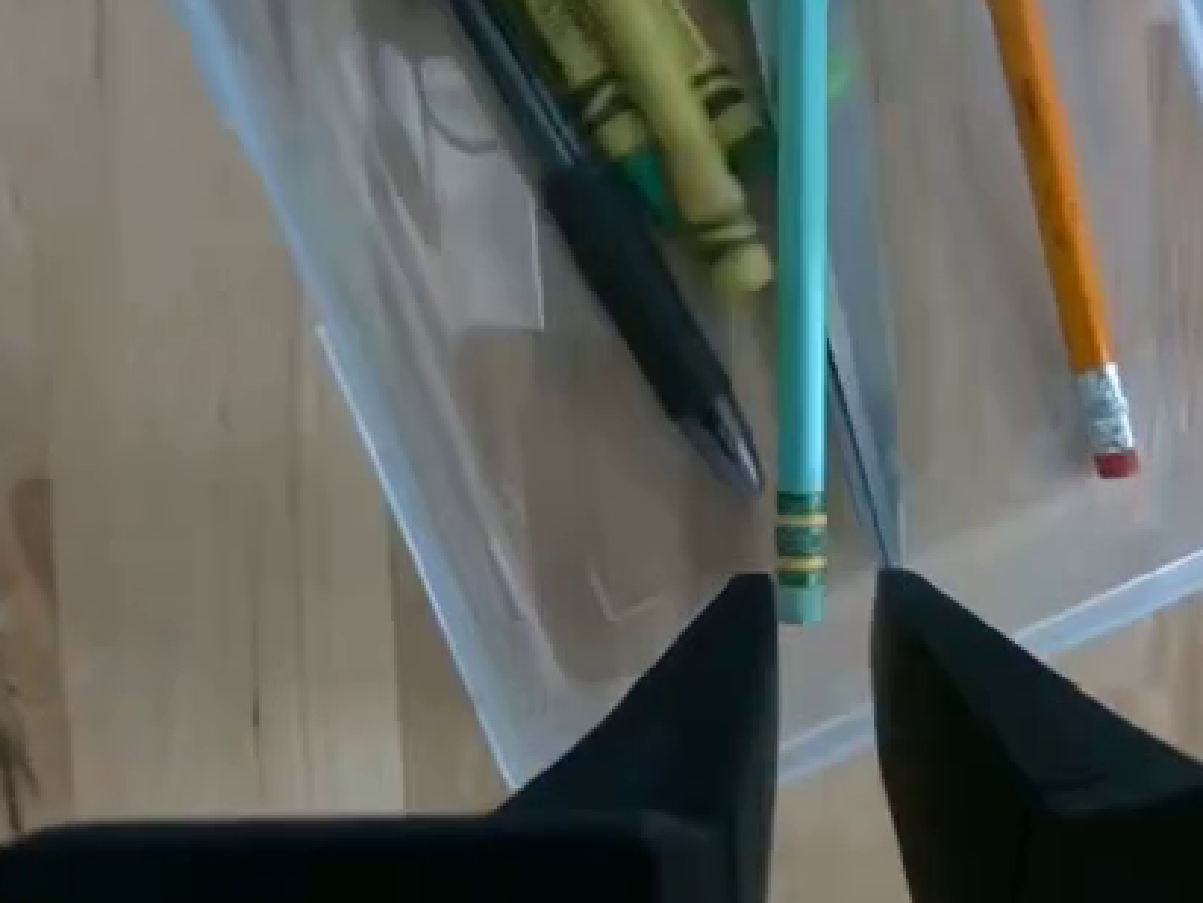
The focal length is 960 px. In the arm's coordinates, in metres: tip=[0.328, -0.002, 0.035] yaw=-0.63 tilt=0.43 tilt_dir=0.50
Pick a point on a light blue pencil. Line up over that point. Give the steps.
Light blue pencil: at (804, 439)
Where the gripper would land: (737, 575)
Offset right in the picture: about 0.003 m
Offset up in the picture: about 0.021 m
Picture right, in the arm's axes = (cos(yaw), sin(yaw)) = (cos(-0.63), sin(-0.63)) = (0.808, -0.589)
Picture up, in the arm's axes = (-sin(yaw), cos(yaw)) = (0.589, 0.808)
Move = offset right * picture right + offset up * picture up = 0.003 * (0.808, -0.589) + 0.021 * (0.589, 0.808) = (0.015, 0.015) m
Goal = tip + move = (0.328, -0.002) + (0.015, 0.015) = (0.343, 0.013) m
Length of the move = sqrt(0.015^2 + 0.015^2) = 0.021 m
Lined up before the move (within 0.02 m)? 0.021 >= 0.02, so no
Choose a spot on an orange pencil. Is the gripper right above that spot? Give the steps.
Orange pencil: at (1013, 1)
Where the gripper would land: (737, 575)
Offset right in the picture: about 0.041 m
Offset up in the picture: about 0.091 m
Picture right, in the arm's axes = (cos(yaw), sin(yaw)) = (cos(-0.63), sin(-0.63)) = (0.808, -0.589)
Picture up, in the arm's axes = (-sin(yaw), cos(yaw)) = (0.589, 0.808)
Move = offset right * picture right + offset up * picture up = 0.041 * (0.808, -0.589) + 0.091 * (0.589, 0.808) = (0.087, 0.049) m
Goal = tip + move = (0.328, -0.002) + (0.087, 0.049) = (0.415, 0.047) m
Length of the move = sqrt(0.087^2 + 0.049^2) = 0.100 m
Lined up (within 0.02 m)? 0.100 >= 0.02, so no
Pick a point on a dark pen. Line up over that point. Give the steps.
Dark pen: at (586, 204)
Where the gripper would land: (737, 575)
Offset right in the picture: about -0.025 m
Offset up in the picture: about 0.056 m
Picture right, in the arm's axes = (cos(yaw), sin(yaw)) = (cos(-0.63), sin(-0.63)) = (0.808, -0.589)
Picture up, in the arm's axes = (-sin(yaw), cos(yaw)) = (0.589, 0.808)
Move = offset right * picture right + offset up * picture up = -0.025 * (0.808, -0.589) + 0.056 * (0.589, 0.808) = (0.013, 0.060) m
Goal = tip + move = (0.328, -0.002) + (0.013, 0.060) = (0.341, 0.058) m
Length of the move = sqrt(0.013^2 + 0.060^2) = 0.061 m
Lined up before the move (within 0.02 m)? 0.061 >= 0.02, so no
